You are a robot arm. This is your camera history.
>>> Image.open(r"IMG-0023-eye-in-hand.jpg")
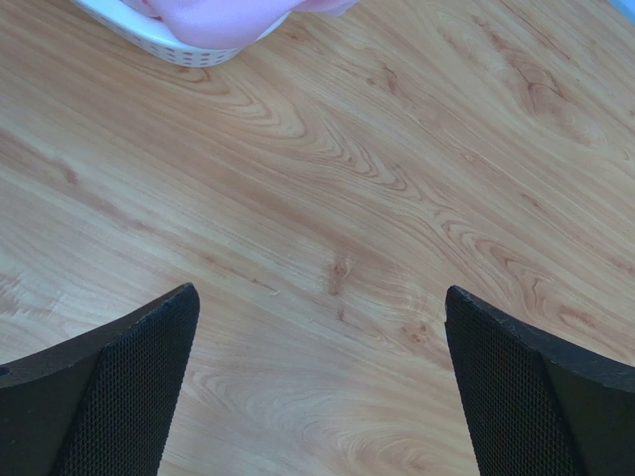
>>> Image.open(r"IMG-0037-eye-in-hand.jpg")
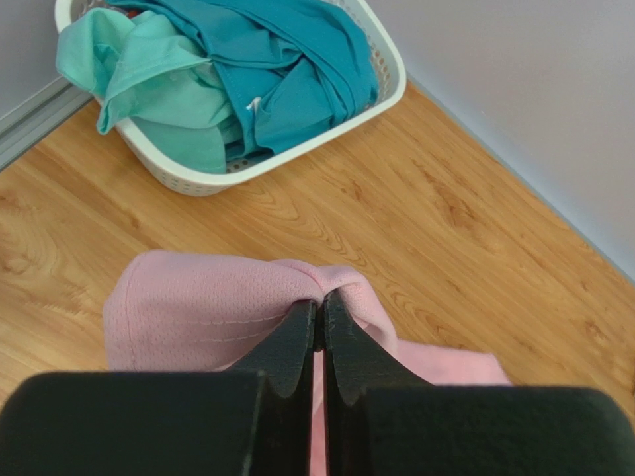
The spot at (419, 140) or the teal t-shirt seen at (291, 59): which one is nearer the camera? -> The teal t-shirt seen at (291, 59).
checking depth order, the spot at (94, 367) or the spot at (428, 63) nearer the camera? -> The spot at (94, 367).
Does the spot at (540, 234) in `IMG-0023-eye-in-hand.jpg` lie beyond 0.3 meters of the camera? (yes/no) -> Yes.
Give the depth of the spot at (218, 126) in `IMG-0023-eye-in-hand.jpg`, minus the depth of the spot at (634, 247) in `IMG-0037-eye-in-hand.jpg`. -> -0.406 meters.
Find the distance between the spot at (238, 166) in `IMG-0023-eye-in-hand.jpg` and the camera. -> 0.335 meters.
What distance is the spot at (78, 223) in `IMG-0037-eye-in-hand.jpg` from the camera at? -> 0.395 meters.
